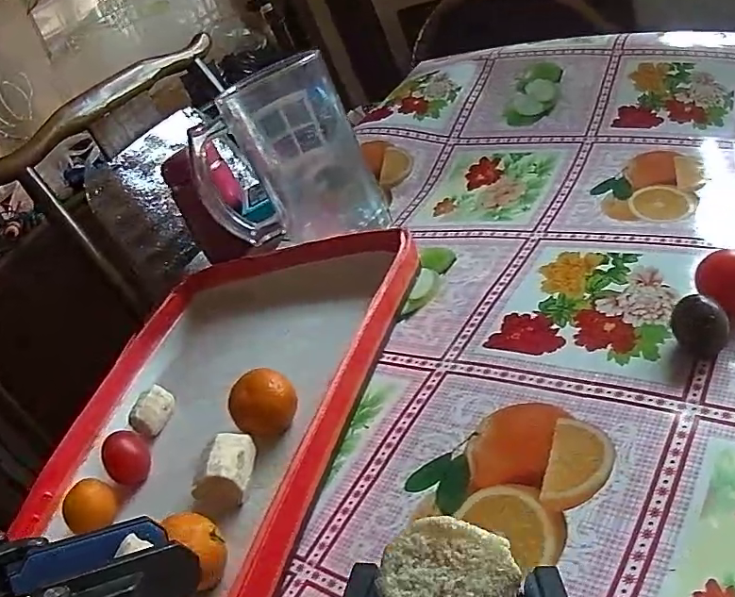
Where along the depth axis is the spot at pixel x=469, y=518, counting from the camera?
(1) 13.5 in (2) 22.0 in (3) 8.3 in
(3)
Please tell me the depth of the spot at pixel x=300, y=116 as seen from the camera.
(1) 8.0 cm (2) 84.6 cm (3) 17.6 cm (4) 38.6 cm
(4)
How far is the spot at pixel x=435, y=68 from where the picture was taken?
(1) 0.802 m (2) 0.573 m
(2)
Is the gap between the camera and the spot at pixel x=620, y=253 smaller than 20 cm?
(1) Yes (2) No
(2)
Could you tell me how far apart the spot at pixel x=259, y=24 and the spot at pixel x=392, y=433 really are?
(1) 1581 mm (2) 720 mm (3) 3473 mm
(1)
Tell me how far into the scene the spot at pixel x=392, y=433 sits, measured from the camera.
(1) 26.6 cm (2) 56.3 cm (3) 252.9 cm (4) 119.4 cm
(1)
